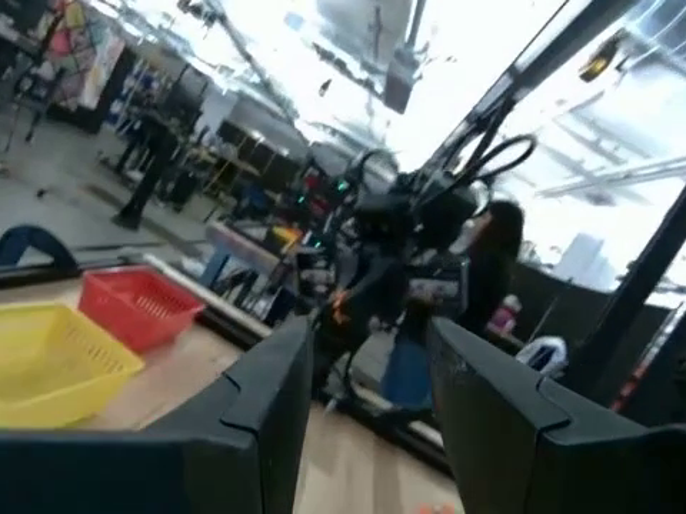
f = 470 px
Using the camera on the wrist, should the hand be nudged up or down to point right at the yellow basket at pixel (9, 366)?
down

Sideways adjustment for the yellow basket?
left: 11.8 inches

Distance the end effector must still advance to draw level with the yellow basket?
10.2 inches

